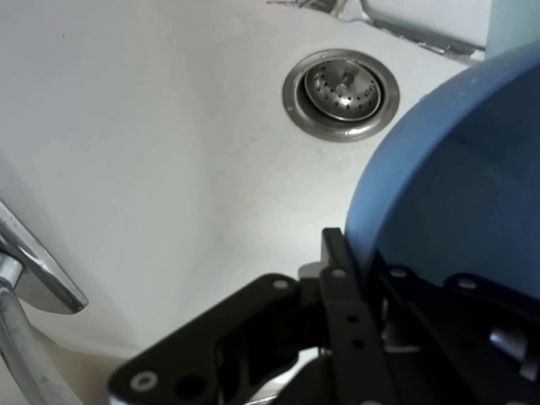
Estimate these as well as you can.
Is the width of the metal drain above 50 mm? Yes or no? Yes.
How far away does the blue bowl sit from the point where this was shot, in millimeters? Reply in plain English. Measured from the camera, the blue bowl is 186 mm away.
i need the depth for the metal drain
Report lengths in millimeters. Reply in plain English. The metal drain lies at roughly 427 mm from the camera.
